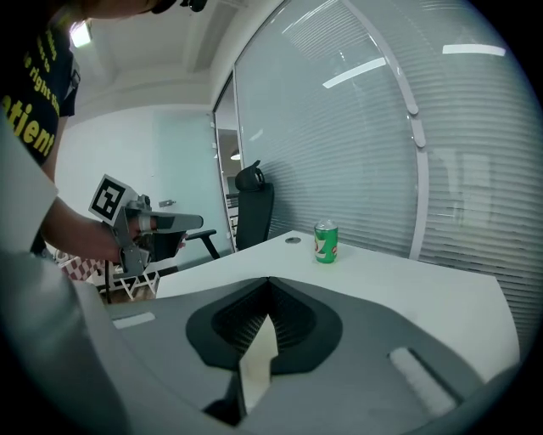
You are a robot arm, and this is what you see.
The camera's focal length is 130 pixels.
### how far is the spot at <349, 204> from the spot at <301, 181> in real life
(in m)
0.259 m

### how far is the spot at <291, 177> from the spot at <387, 178> in real life
(in m)
0.443 m

### how far is the spot at <308, 179> from the spot at <286, 249> in real life
(in m)
0.337 m

### I need to know: is the spot at <291, 209> nearer the camera than the spot at <349, 204> is? Write 1 for yes and 0 for no.
0

### What depth would a depth sensor at the camera report for the spot at <301, 181> (m)?
0.613 m

